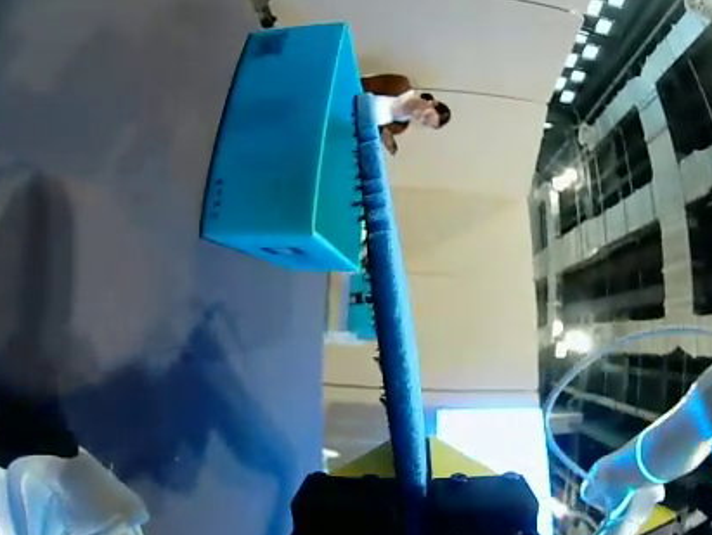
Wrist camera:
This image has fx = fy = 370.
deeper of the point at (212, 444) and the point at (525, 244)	point at (525, 244)
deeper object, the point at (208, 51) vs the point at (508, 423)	point at (508, 423)
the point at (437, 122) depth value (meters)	2.1
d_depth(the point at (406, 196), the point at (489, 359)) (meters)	0.5
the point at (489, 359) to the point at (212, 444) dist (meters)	2.2
